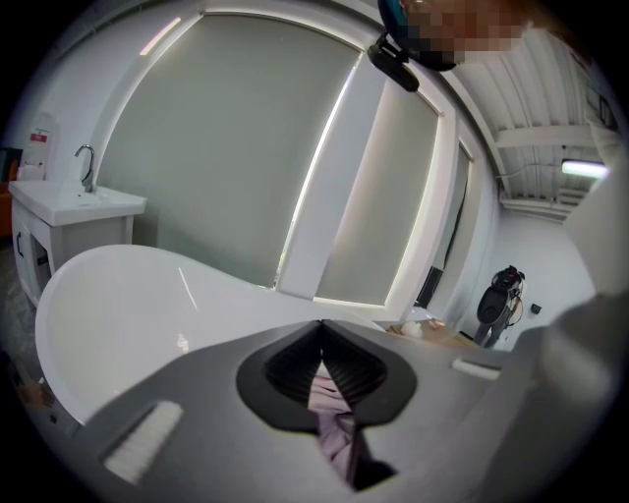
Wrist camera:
d_depth(pixel (403, 142), pixel (343, 186)) = 18.8 centimetres
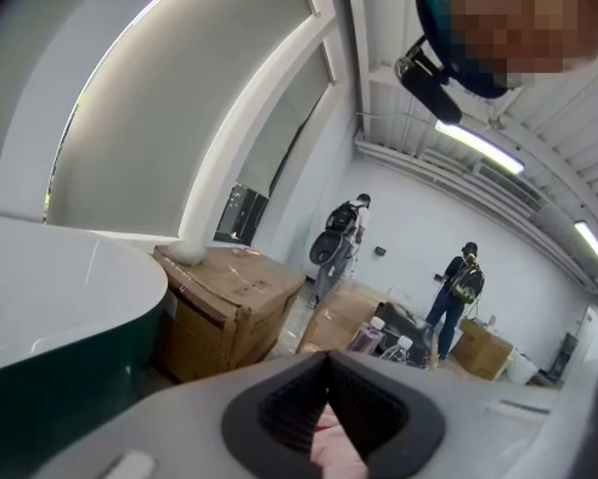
d_depth(pixel (449, 145), pixel (373, 344)) = 163.2 centimetres
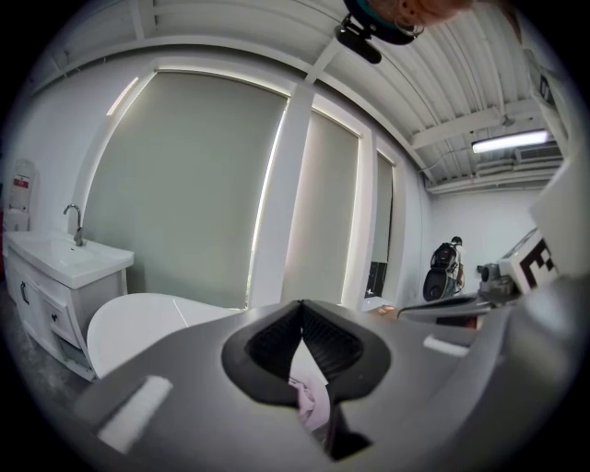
d_depth(pixel (414, 175), pixel (339, 129)) = 49.7 centimetres
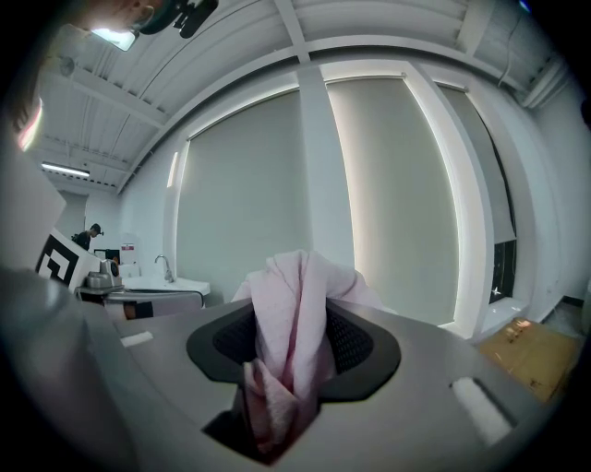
d_depth(pixel (235, 203), pixel (314, 227)) = 31.9 centimetres
